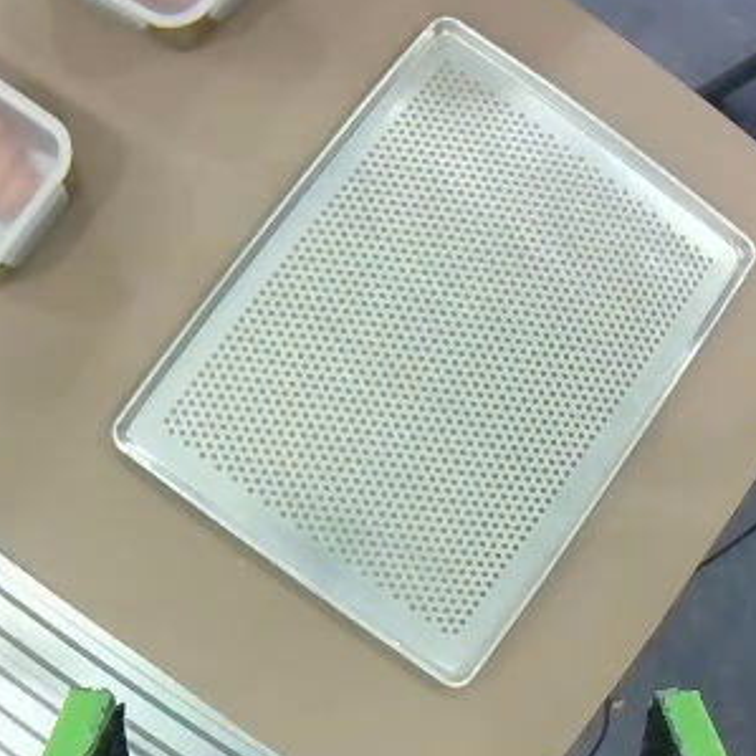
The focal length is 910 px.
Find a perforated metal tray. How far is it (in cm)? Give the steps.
Position in the image: (410, 388)
Endpoints: (269, 221), (613, 470)
Apparent span = √((613 - 269)² + (470 - 221)²) = 425 px
Physical span ≈ 30.5 cm
Distance from the camera = focal length × physical span / apparent span = 910 × 30.5 / 425 = 65.3 cm
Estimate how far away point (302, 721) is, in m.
0.626
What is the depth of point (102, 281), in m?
0.630
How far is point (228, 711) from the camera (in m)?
0.623
